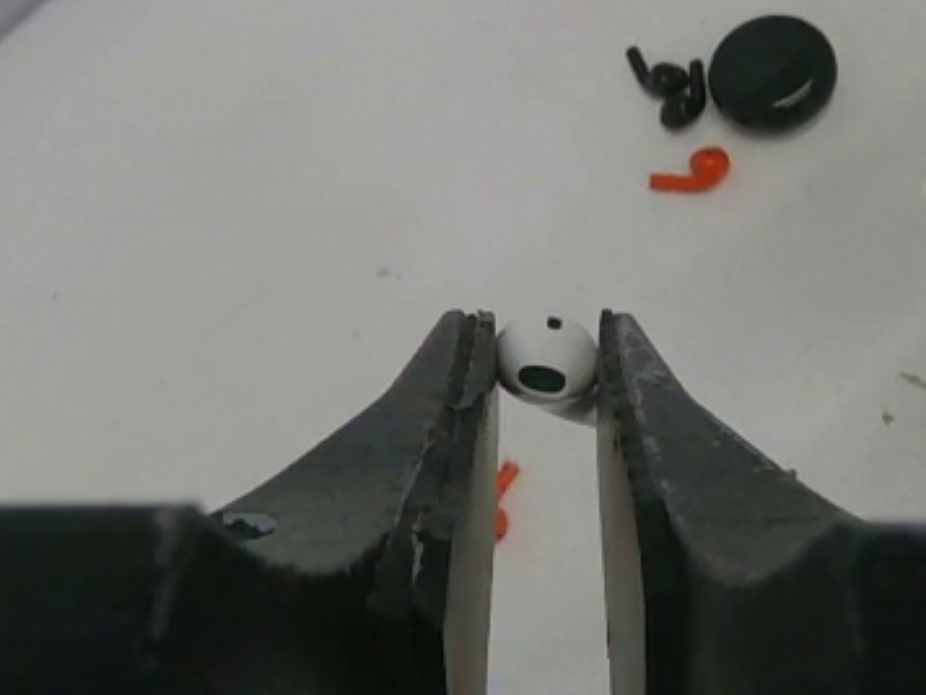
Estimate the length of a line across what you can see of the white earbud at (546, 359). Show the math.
Actual size ≈ 1.3 cm
Edges: (537, 405), (555, 316)
Apparent size = √((555 − 537)² + (405 − 316)²) = 91 px
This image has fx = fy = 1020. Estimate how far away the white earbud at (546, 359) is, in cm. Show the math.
Depth = focal length × actual size ÷ apparent size = 1020 × 1.3 ÷ 91 = 14.6 cm
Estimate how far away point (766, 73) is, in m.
0.390
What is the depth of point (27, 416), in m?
0.462
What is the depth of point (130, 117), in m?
0.516
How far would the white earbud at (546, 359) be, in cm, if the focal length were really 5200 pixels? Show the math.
Depth = focal length × actual size ÷ apparent size = 5200 × 1.3 ÷ 91 = 74.3 cm
